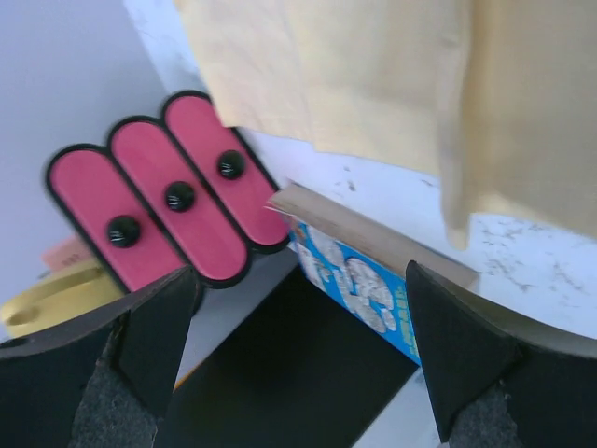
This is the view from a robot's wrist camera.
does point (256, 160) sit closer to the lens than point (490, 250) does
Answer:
nope
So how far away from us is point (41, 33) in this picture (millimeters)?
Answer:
Approximately 410 millimetres.
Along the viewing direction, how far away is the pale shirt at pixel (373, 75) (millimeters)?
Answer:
195 millimetres from the camera.
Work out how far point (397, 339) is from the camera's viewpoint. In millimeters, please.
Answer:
Somewhere near 320 millimetres.
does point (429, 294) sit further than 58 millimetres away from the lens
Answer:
yep
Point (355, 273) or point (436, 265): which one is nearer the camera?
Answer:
Point (436, 265), it seems.
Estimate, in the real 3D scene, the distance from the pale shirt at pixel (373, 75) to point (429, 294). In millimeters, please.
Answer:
Around 127 millimetres.
